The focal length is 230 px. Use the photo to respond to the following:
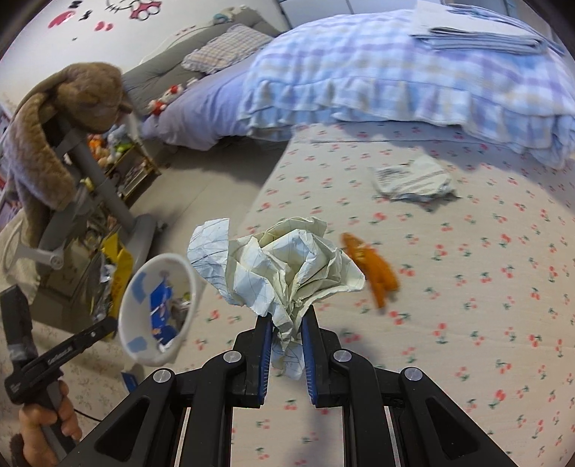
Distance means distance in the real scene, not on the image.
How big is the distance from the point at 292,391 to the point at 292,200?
226mm

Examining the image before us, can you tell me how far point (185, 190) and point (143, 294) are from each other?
2.944 ft

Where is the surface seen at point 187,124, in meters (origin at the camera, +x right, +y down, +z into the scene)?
(-0.456, -0.513, 0.920)

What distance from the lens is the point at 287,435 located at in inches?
5.62

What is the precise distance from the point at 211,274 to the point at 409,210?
21.8 cm

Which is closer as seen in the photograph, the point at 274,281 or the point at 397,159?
the point at 274,281

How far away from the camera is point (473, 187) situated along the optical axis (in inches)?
8.36

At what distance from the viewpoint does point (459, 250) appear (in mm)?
183

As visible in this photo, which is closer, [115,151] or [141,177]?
[115,151]

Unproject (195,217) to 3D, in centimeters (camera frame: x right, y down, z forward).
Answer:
(-39.7, -7.4, 94.7)

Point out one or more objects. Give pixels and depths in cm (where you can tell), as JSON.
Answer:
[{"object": "orange wrapper", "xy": [374, 273], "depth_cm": 18.8}, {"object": "cherry-print bed sheet", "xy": [473, 327], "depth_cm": 13.9}, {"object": "blue checked quilt", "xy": [398, 72], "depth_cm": 23.6}, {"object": "flat white packet", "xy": [413, 179], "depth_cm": 23.6}, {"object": "brown plush toy", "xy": [92, 97]}, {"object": "bin", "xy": [135, 327], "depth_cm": 32.6}]

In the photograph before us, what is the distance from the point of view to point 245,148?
3.714ft

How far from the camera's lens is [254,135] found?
0.556 metres

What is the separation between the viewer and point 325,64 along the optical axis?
1.049 feet

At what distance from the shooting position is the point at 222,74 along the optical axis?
0.881 metres

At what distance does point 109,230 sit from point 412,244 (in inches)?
69.78

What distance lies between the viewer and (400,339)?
163 mm
